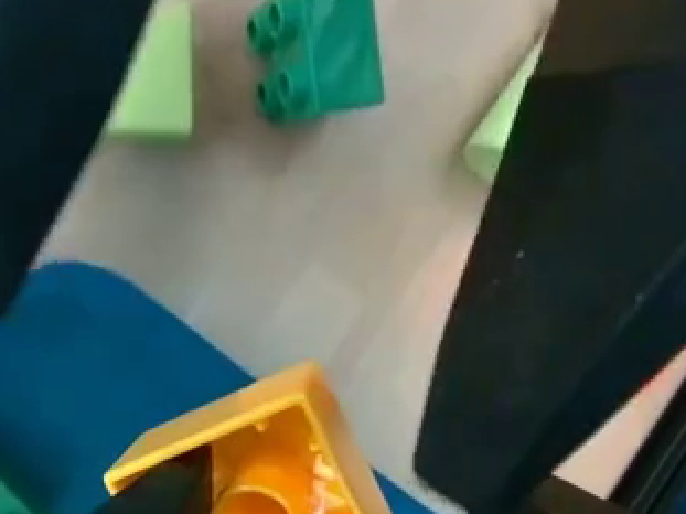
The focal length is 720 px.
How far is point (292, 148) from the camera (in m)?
0.207
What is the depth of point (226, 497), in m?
0.103
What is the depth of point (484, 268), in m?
0.083
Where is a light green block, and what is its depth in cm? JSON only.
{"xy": [479, 159], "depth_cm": 22.1}
